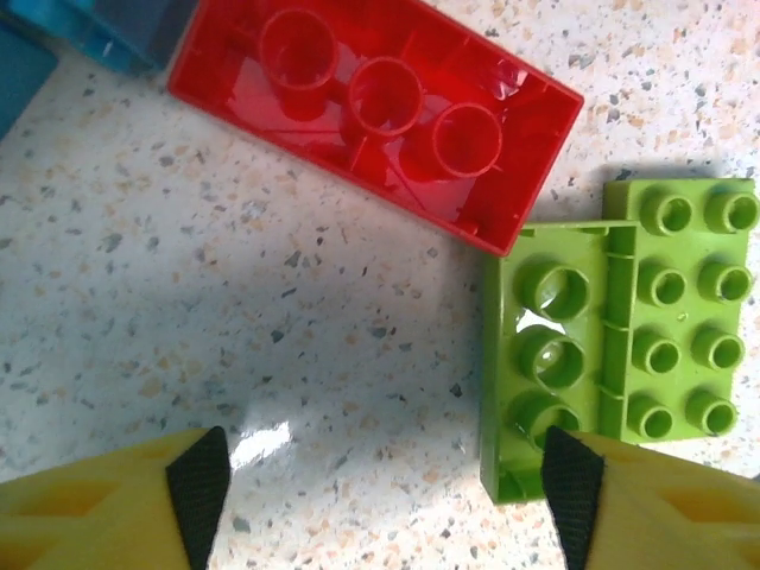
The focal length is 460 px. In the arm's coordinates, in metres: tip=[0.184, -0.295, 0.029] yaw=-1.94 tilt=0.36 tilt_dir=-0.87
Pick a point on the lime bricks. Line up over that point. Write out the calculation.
Lime bricks: at (683, 315)
Going straight down, the gripper lands at: (372, 413)
Offset right in the picture: about 0.073 m
Offset up in the picture: about 0.024 m
Picture right, in the arm's axes = (cos(yaw), sin(yaw)) = (cos(-1.94), sin(-1.94)) = (-0.361, -0.933)
Picture up, in the arm's axes = (-sin(yaw), cos(yaw)) = (0.933, -0.361)
Move = offset right * picture right + offset up * picture up = 0.073 * (-0.361, -0.933) + 0.024 * (0.933, -0.361) = (-0.004, -0.077) m
New position = tip + move = (0.184, -0.295) + (-0.004, -0.077) = (0.180, -0.372) m
Length of the move = sqrt((-0.004)^2 + (-0.077)^2) = 0.077 m
Already lined up (within 0.02 m)? 0.077 >= 0.02, so no
